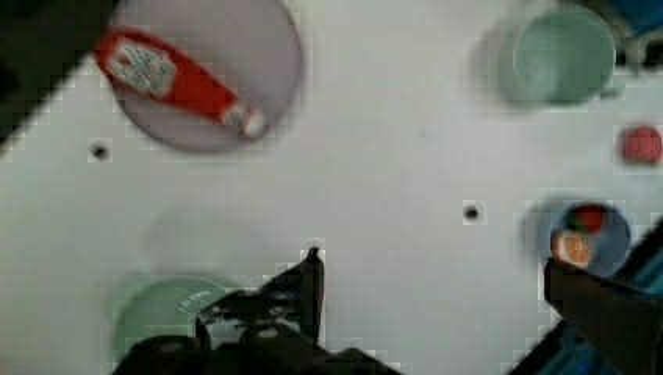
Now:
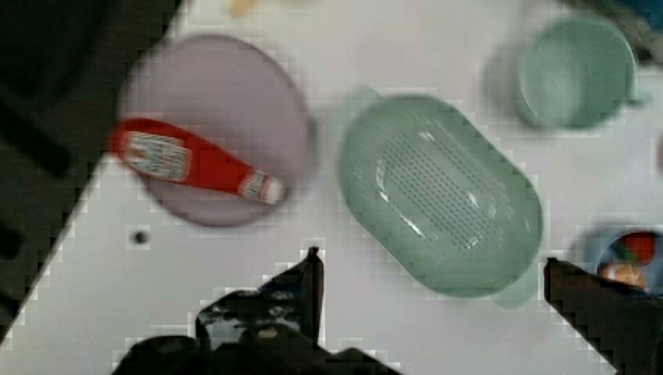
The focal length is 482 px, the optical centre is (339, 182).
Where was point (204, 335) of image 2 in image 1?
on the gripper
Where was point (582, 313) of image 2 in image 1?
on the gripper
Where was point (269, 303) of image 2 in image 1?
on the gripper
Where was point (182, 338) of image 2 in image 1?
on the gripper
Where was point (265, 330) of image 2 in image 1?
on the gripper
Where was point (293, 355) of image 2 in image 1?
on the gripper
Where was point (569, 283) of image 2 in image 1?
on the gripper
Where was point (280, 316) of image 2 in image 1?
on the gripper
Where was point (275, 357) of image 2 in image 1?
on the gripper
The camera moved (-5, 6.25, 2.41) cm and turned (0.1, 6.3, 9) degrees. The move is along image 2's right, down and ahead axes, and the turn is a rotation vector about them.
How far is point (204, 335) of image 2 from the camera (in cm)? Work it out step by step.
In image 1: it moves with the camera, so can't triangulate
Depth by eye: about 10.7 cm
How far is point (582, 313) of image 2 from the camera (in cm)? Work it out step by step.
In image 1: it moves with the camera, so can't triangulate
Depth by eye: about 15.0 cm
